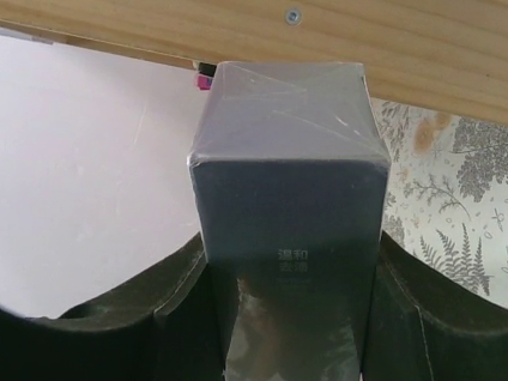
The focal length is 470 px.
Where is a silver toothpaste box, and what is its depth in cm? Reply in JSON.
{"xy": [289, 158], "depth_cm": 8.8}
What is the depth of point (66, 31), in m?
0.26
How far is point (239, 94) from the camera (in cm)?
11.3
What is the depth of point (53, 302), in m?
0.79
